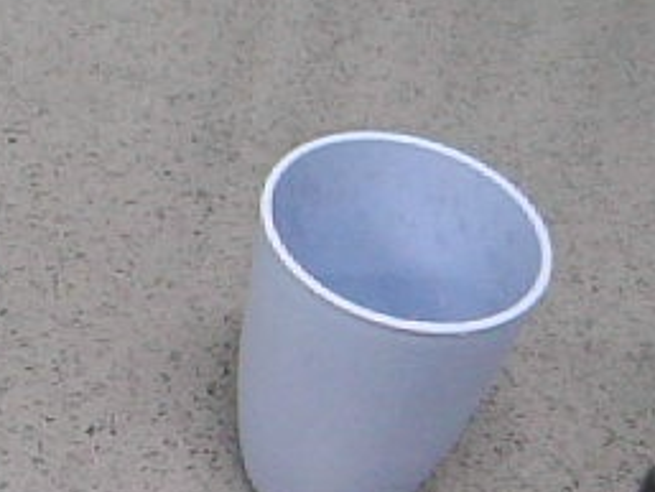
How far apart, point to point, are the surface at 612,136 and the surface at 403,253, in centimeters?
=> About 22.7 centimeters
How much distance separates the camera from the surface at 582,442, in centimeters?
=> About 43.3 centimeters
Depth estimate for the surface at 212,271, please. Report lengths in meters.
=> About 0.457 meters
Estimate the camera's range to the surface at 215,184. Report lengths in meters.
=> About 0.494 meters
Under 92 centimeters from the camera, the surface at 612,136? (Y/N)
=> Y
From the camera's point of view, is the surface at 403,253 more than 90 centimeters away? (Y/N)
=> N
